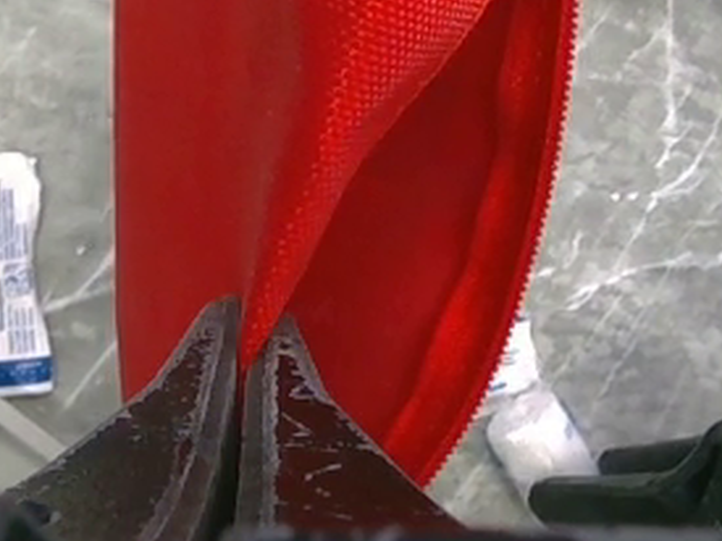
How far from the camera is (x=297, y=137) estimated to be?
0.388 ft

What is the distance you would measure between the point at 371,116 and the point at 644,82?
0.417 m

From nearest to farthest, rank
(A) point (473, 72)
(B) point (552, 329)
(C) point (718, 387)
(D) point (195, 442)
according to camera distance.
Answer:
(D) point (195, 442) → (A) point (473, 72) → (B) point (552, 329) → (C) point (718, 387)

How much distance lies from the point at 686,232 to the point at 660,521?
0.633 ft

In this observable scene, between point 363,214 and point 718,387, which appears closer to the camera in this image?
point 363,214

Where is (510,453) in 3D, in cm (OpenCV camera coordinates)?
(6.0, 7.3, 42.5)

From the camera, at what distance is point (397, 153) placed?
0.564 ft

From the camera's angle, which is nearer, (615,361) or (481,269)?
(481,269)

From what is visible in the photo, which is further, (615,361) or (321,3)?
(615,361)

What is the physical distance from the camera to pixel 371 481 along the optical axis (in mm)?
86

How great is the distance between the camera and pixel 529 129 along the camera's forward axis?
15.8 centimetres

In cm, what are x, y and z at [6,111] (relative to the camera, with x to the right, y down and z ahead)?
(-12.8, -5.7, 36.0)

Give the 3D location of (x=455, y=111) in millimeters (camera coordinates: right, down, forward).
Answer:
(15, -25, 165)

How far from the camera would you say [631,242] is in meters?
0.491

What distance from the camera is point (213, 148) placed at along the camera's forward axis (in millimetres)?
146

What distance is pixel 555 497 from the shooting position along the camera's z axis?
403 mm

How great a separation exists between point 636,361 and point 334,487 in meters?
0.422

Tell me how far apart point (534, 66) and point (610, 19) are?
36.9cm

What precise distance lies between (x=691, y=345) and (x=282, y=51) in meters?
0.421

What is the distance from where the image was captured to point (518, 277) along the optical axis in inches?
6.56

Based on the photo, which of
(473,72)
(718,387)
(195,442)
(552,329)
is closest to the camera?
(195,442)

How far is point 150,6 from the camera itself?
0.529 ft

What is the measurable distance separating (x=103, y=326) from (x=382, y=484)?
300mm
